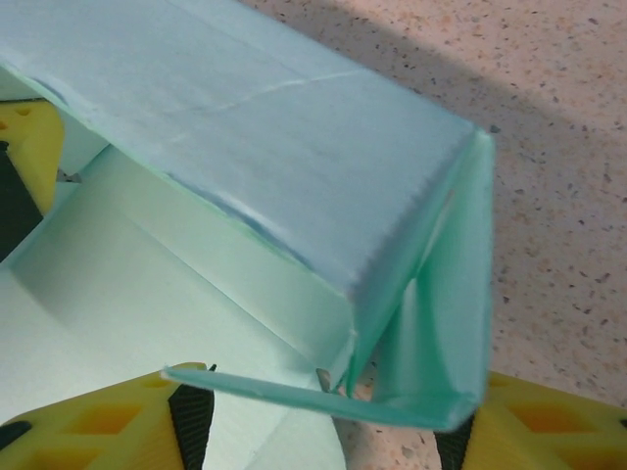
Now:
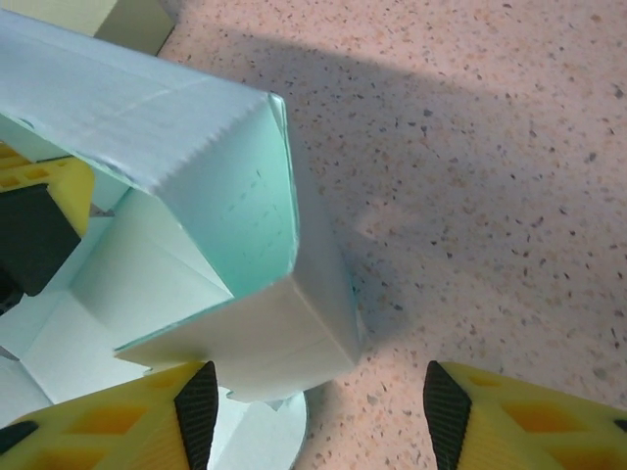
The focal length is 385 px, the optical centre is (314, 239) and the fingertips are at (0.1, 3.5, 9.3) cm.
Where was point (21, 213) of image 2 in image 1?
out of view
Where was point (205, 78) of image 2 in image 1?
[357, 71]
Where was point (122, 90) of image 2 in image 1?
[220, 62]
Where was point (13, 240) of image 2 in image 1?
out of view
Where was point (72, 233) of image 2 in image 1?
[34, 210]
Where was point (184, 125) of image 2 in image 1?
[360, 160]
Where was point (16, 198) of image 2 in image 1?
out of view
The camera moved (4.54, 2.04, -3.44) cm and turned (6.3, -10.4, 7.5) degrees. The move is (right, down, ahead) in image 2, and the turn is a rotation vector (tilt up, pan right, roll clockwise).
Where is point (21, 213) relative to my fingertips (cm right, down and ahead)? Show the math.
In image 1: out of view, so can't triangulate
Estimated depth ≈ 16.4 cm
Right of the camera ≈ -12.7 cm
Down from the camera ≈ -1.1 cm
From the fingertips = (right, down, depth) - fingertips = (-12.7, -1.1, 16.4) - (0.1, 3.5, 9.3) = (-12.8, -4.6, 7.1) cm
Between the fingers? no
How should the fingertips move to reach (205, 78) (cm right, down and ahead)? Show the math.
In image 1: (357, 71)
Lens distortion: small
Without the rotation = (357, 71) rotated by (-6.3, 10.4, -7.5) degrees = (407, 106)
Disparity in x = 407 - 205 = 202 px
Pixels from centre = 407 - 314 = 93 px
Depth = (focal length · move right - pixels from centre · move ahead) / disparity = (385 · 4.54 - 93 · (-3.44)) / 202 = (1747.9 - (-319.92)) / 202 = 2067.82 / 202 = 10.2 cm
Right of the camera = (x - centre x) · depth / focal length = (205 - 314) · 10.2 / 385 = -2.9 cm
Down from the camera = (y - centre y) · depth / focal length = (78 - 239) · 10.2 / 385 = -4.3 cm
From the fingertips = (right, down, depth) - fingertips = (-2.9, -4.3, 10.2) - (0.1, 3.5, 9.3) = (-3.0, -7.8, 0.9) cm
Between the fingers? no
